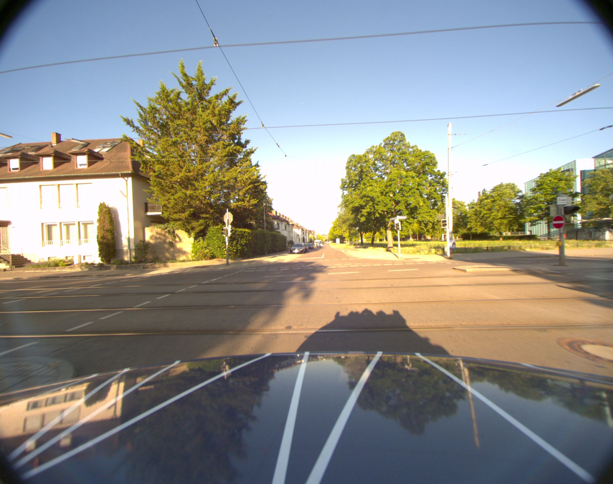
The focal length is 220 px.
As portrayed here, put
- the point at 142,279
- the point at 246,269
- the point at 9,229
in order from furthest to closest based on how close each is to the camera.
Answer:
the point at 9,229, the point at 246,269, the point at 142,279

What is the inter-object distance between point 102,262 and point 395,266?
70.2ft

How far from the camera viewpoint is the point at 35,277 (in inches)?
557

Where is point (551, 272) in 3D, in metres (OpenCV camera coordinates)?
(9.92, 1.16, 8.75)

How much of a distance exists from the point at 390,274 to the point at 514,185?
44.1 meters

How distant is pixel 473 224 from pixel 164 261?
5223 centimetres

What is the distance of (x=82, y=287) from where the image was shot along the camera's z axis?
9746mm

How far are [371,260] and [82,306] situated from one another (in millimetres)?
16635

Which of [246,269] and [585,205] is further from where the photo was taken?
[585,205]

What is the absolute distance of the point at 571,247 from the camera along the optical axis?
20.0 metres

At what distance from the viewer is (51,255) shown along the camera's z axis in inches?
703

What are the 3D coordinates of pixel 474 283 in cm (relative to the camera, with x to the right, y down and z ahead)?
(580, 137, 747)

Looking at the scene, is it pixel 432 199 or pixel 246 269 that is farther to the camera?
pixel 432 199

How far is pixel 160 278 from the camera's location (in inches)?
465

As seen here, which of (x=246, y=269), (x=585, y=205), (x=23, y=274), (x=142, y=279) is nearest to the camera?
(x=142, y=279)

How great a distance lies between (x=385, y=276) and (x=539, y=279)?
5243 mm

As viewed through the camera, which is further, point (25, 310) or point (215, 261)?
point (215, 261)

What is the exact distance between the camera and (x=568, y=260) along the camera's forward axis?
525 inches

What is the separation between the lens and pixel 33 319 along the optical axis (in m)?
5.36

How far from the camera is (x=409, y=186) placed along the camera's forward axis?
2077 cm

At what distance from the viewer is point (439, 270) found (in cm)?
1105

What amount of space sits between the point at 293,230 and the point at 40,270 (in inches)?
2016

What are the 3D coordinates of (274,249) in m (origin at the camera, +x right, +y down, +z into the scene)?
(-4.88, 0.80, 31.67)
